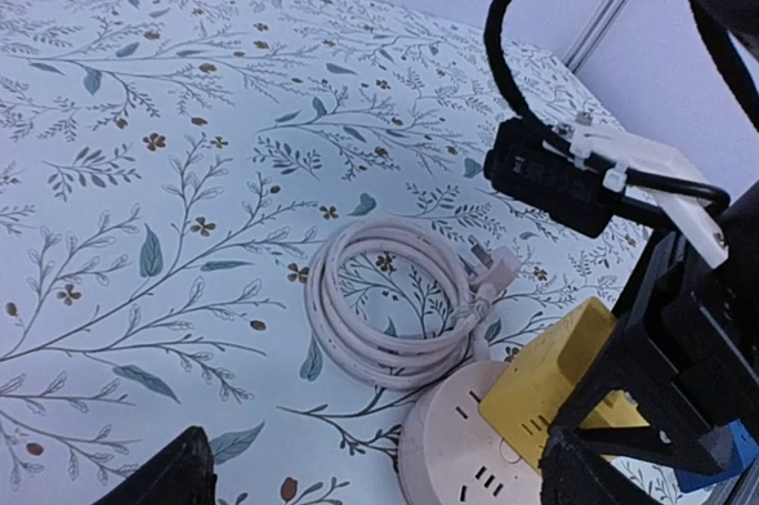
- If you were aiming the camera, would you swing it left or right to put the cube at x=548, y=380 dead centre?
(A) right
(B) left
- A
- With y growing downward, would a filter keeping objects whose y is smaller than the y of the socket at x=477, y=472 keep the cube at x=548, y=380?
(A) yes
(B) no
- A
